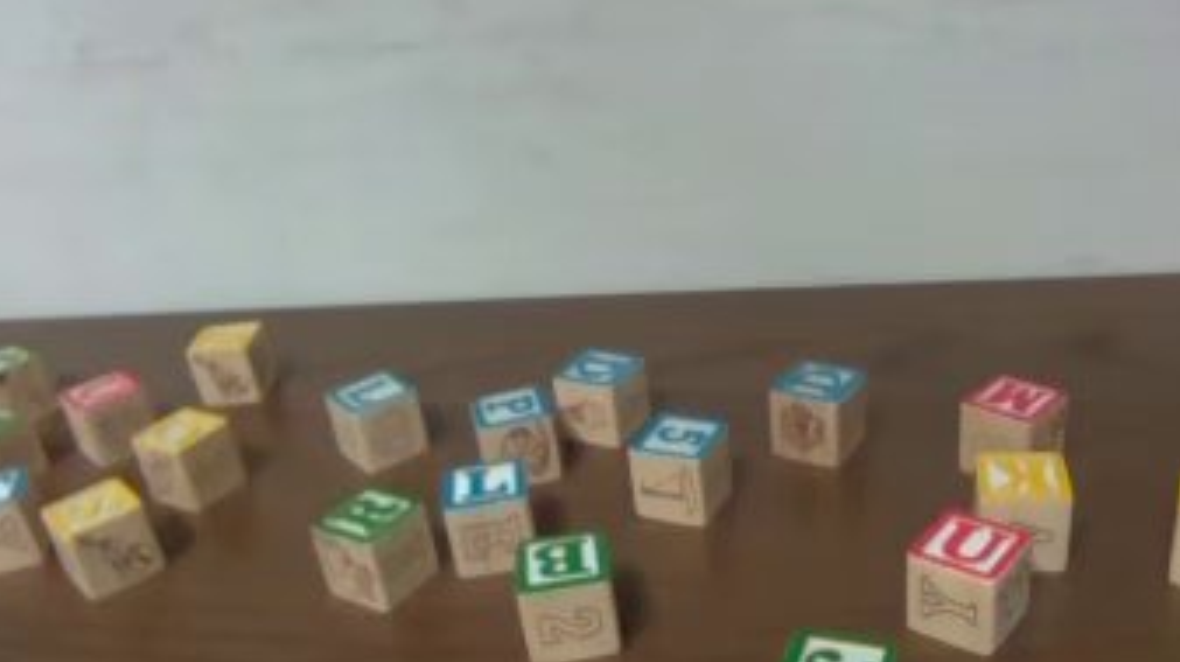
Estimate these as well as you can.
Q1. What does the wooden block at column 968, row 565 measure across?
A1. 3.9 cm

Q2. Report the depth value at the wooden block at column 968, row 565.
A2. 35.0 cm

